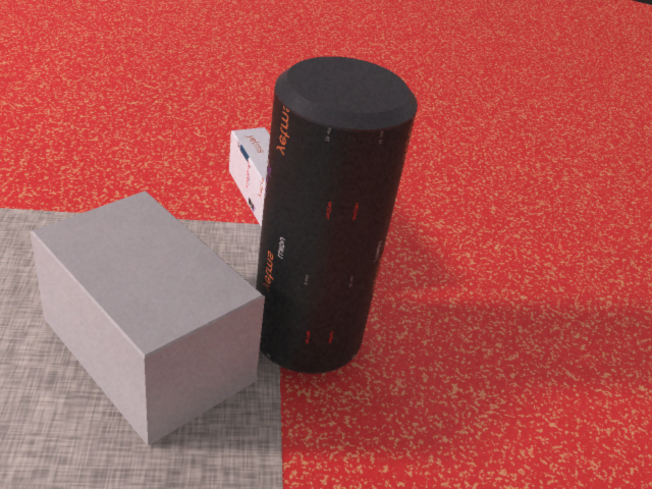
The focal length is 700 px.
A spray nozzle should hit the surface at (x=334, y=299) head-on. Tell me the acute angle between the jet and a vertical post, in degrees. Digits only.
90
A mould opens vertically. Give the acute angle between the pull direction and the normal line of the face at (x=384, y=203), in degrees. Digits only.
90
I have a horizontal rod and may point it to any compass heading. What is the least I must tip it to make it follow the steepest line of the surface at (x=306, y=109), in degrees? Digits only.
45
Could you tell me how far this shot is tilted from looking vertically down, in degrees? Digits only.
52
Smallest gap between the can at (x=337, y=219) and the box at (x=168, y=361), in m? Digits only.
0.01
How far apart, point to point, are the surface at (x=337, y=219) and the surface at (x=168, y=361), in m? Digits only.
0.08
